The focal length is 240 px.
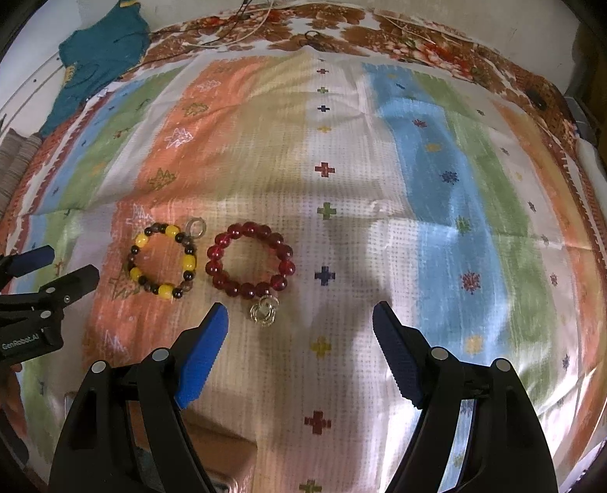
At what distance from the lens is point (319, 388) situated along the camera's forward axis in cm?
14.9

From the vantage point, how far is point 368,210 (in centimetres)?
20.4

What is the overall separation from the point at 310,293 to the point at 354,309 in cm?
3.6

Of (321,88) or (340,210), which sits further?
(321,88)

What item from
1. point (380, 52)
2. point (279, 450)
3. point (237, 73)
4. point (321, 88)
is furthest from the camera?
point (380, 52)

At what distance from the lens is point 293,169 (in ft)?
0.757

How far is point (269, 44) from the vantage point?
0.401 meters

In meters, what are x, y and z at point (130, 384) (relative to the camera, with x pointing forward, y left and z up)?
(0.057, 0.062, -0.049)

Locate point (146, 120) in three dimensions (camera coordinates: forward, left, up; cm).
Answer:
(28.4, 25.5, 20.5)

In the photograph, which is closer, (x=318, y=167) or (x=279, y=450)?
(x=279, y=450)

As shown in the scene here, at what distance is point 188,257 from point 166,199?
2.86 inches

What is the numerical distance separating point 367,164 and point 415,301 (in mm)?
146

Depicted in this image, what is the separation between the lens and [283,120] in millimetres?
267

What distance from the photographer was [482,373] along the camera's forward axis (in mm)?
63

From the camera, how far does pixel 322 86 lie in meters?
0.304

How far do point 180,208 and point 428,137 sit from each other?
31.2 centimetres

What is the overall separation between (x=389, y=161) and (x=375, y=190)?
5.1 cm

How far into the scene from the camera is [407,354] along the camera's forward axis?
0.078 metres

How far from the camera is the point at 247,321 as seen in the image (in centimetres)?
17.5

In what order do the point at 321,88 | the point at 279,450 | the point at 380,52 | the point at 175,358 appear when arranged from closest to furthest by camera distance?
the point at 175,358 < the point at 279,450 < the point at 321,88 < the point at 380,52

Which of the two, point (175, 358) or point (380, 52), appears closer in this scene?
point (175, 358)

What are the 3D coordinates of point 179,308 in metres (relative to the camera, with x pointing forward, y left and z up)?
(0.178, 0.105, -0.052)

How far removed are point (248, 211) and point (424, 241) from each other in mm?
161
